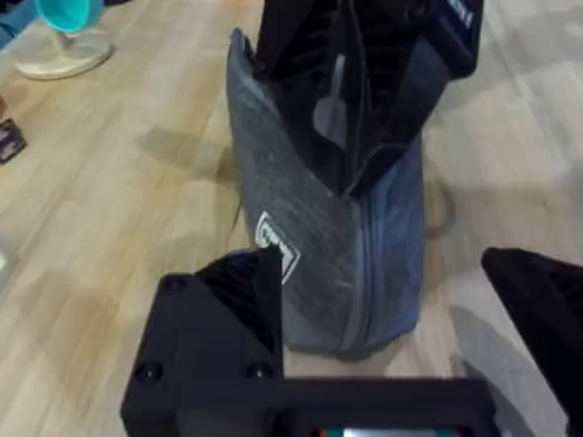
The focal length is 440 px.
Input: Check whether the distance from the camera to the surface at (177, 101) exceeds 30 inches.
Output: no
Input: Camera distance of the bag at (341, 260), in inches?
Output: 7.7 inches
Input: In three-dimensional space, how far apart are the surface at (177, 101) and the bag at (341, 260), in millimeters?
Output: 281 millimeters
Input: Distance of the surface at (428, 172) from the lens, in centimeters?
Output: 33.0 centimeters
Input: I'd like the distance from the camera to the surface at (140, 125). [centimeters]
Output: 38.6 centimeters
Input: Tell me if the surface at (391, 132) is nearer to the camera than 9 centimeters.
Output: no
